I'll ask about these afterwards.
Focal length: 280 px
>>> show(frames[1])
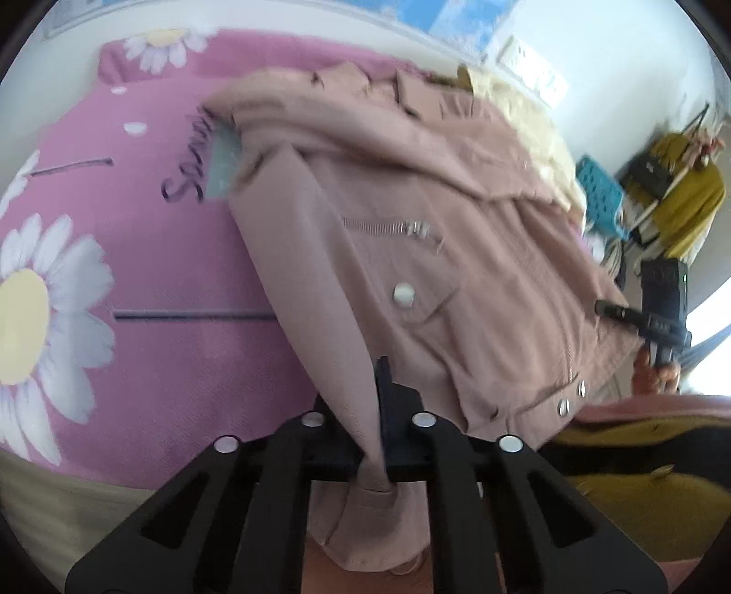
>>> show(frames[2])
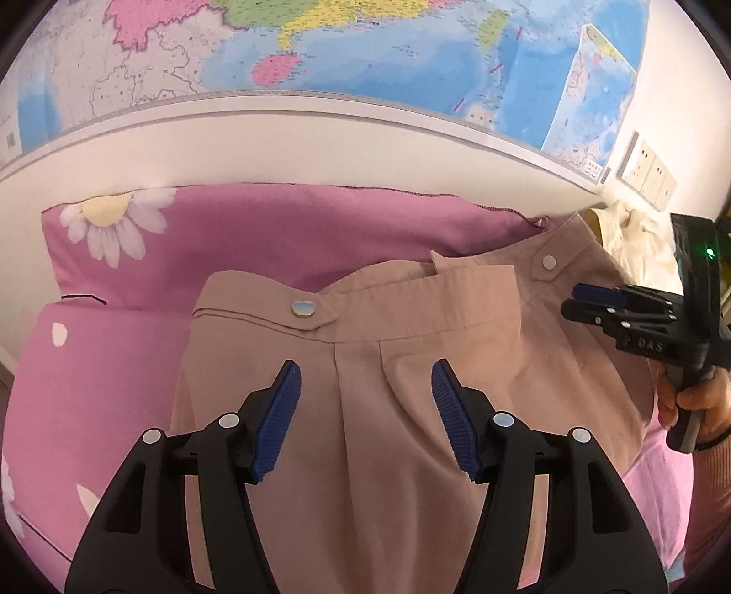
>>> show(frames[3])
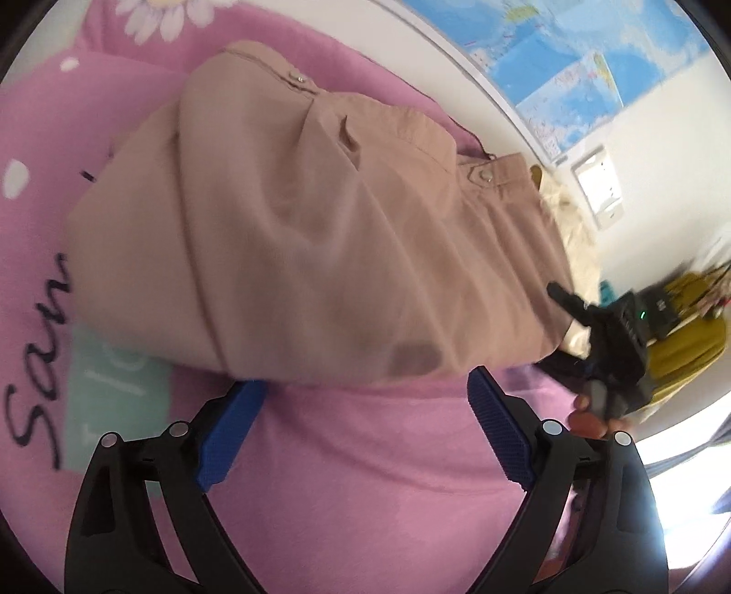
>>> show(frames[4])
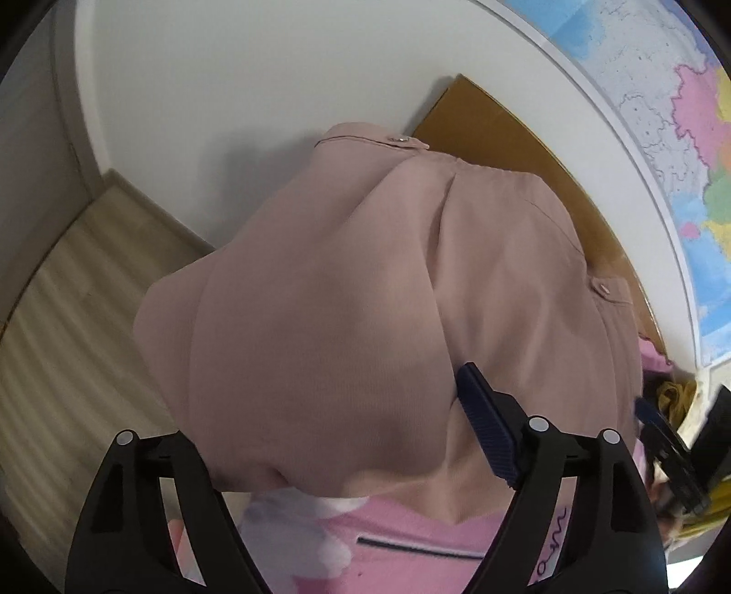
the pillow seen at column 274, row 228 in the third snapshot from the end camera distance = 245mm.
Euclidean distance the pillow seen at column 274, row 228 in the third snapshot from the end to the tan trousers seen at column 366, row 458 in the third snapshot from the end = 205mm.
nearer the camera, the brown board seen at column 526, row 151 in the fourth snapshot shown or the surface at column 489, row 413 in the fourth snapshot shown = The surface at column 489, row 413 in the fourth snapshot shown.
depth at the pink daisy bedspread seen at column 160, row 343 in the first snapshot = 107mm.
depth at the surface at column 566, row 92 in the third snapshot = 246mm.
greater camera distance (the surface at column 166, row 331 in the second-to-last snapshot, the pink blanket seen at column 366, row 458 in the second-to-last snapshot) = The pink blanket seen at column 366, row 458 in the second-to-last snapshot.
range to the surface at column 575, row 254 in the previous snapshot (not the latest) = 371mm.
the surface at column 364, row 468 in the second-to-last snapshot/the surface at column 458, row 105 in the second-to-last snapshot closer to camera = The surface at column 364, row 468 in the second-to-last snapshot.
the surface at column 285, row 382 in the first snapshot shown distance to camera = 125mm.
